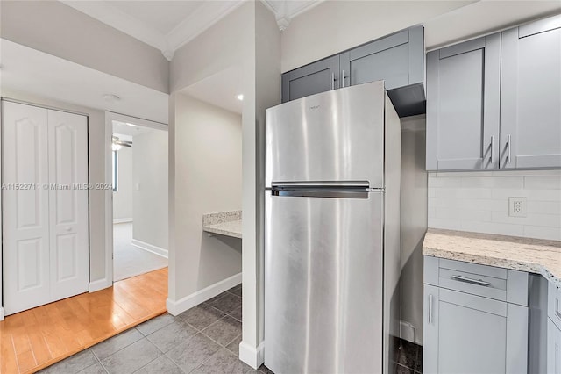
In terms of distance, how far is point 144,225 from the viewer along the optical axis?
4496 millimetres

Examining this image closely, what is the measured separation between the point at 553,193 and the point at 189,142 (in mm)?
2871

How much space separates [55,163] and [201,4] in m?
2.27

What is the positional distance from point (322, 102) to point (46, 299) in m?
3.41

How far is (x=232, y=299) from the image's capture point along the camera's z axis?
8.67ft

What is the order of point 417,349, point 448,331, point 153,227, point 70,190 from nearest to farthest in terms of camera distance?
point 448,331 → point 417,349 → point 70,190 → point 153,227

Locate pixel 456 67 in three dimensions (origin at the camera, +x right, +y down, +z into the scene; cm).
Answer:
(116, -79, 155)

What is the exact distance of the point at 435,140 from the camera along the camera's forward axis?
1620 millimetres

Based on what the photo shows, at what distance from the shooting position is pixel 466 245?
1.37 meters

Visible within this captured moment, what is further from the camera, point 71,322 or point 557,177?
point 71,322

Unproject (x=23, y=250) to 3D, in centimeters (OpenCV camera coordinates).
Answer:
(-259, 64, 237)

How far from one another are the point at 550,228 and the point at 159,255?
4.74 metres

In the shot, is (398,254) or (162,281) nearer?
(398,254)

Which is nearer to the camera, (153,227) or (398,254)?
(398,254)

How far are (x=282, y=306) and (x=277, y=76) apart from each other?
171 cm

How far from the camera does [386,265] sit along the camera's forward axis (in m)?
1.21

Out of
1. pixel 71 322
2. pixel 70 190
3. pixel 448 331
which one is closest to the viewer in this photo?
pixel 448 331

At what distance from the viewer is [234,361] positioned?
5.65 ft

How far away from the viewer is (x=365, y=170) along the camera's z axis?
119cm

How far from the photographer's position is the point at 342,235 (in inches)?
49.5

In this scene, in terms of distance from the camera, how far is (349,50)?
1.62 meters

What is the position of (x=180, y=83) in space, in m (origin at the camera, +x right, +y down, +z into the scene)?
(-0.98, -1.00, 2.29)

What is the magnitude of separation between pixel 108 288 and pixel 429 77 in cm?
395
